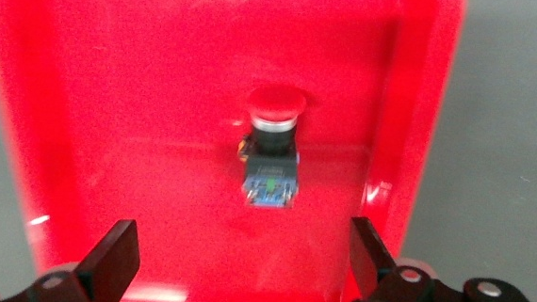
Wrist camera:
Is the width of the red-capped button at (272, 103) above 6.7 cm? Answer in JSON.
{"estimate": false}

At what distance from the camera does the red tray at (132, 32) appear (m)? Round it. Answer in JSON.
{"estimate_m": 0.23}

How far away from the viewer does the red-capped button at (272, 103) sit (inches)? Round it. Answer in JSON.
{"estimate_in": 10}

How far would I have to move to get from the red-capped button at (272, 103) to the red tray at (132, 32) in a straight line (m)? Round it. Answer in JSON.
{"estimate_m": 0.10}

